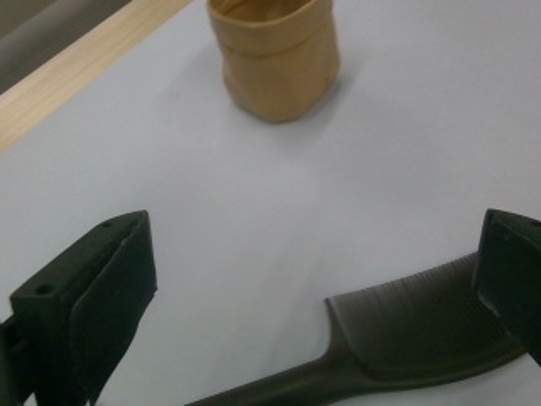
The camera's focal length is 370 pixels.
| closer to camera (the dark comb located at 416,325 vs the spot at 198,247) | dark comb located at 416,325 |
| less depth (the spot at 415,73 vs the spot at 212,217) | spot at 212,217 |
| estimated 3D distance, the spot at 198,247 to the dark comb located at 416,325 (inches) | 4.9 |
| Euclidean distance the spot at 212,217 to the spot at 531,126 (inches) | 8.6 |
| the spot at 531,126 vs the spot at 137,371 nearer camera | spot at 137,371 |
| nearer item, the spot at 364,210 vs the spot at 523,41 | spot at 364,210 |
